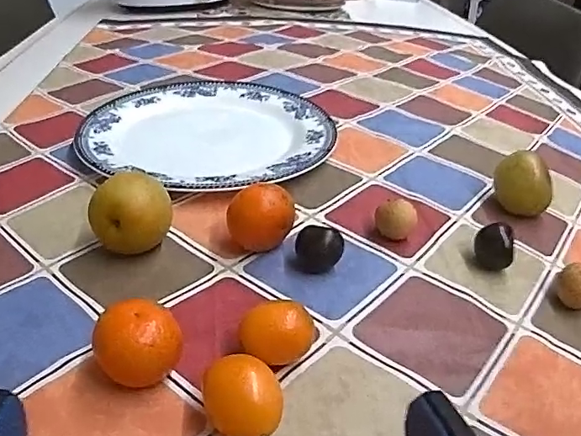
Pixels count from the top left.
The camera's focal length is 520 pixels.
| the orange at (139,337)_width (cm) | 3.8 |
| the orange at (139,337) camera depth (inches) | 8.4 |
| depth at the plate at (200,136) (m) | 0.433 |
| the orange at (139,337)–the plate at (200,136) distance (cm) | 25.8 |
